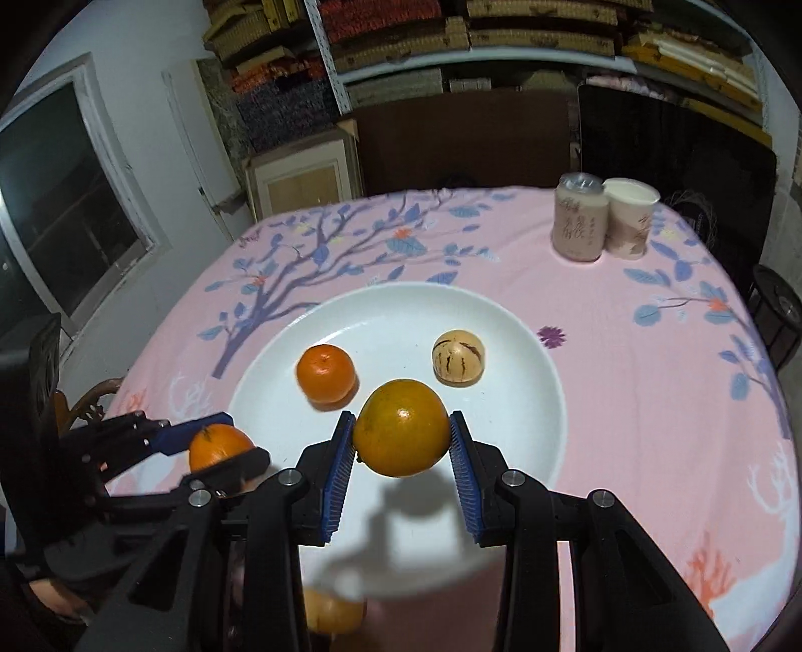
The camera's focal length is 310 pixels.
A straight line from the white plate at (402,539) to the paper cup at (633,200) would be 38.6 cm long.
Measured across, the orange fruit at (402,431) comes to 3.7 cm.
Seen from the camera, the white plate at (402,539) lies at a depth of 16.8 cm.
The paper cup at (633,200) is at a depth of 24.2 cm.
Looking at the orange fruit at (402,431) and the can at (580,204), the one further back is the can.
